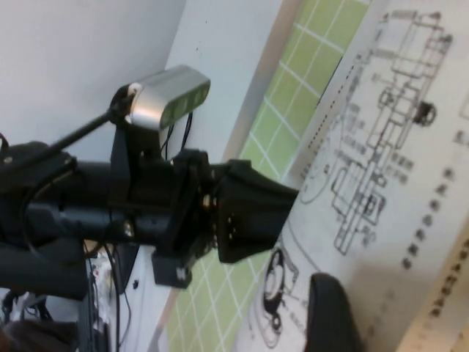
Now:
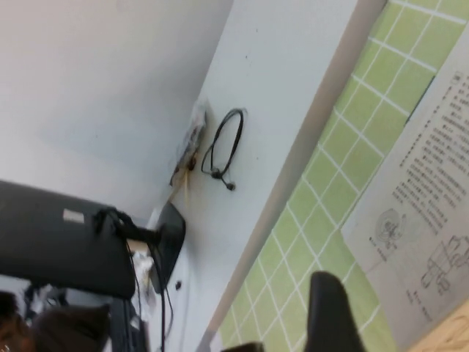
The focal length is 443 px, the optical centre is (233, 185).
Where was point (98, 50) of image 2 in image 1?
[60, 51]
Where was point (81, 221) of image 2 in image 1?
hidden
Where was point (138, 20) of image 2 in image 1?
[100, 20]
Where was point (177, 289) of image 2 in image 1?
[135, 288]
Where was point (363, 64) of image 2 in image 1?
[288, 50]
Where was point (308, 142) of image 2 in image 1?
[246, 133]
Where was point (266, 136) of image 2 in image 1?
[210, 129]
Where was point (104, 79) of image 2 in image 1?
[68, 81]
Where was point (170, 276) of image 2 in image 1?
[129, 276]
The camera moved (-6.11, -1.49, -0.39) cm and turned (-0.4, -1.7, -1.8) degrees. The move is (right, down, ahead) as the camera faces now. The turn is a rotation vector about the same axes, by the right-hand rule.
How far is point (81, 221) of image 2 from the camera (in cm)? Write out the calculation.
Match in image 1: hidden, so can't triangulate
Depth by eye ~ 96.4 cm
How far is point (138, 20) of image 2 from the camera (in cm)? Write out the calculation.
Match in image 1: (100, 20)
Lens distortion: small
With the camera's turn undone = (100, 20) rotated by (0.4, 1.7, 1.8) degrees = (119, 14)
Parallax in x = 119 - 138 = -19 px
Pixels from centre = 119 - 233 = -114 px
Depth = (focal length * move right - pixels from centre * move ahead) / parallax = (443 * (-6.11) - (-114) * (-0.39)) / (-19) = (-2706.73 - 44.46) / (-19) = -2751.19 / (-19) = 144.8 cm
